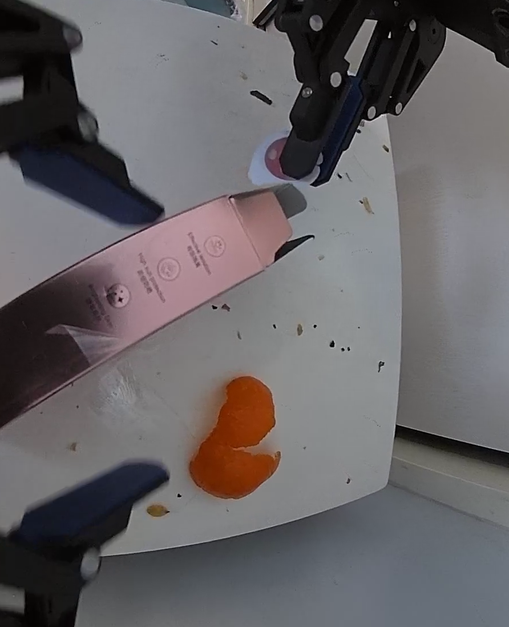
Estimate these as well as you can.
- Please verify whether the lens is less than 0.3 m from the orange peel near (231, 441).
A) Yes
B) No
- A
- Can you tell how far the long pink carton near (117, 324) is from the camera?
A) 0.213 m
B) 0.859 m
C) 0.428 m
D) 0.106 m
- D
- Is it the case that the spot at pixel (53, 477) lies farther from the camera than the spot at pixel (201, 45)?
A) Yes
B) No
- B
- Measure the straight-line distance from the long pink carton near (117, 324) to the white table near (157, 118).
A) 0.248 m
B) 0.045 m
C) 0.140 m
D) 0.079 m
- C
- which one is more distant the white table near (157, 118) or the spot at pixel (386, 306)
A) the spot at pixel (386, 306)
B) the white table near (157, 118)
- A
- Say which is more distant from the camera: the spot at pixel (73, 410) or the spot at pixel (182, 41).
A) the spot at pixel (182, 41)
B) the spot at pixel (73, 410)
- A
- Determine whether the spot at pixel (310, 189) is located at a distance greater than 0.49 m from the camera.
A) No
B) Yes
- A
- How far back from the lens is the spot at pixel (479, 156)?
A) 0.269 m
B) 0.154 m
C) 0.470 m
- A
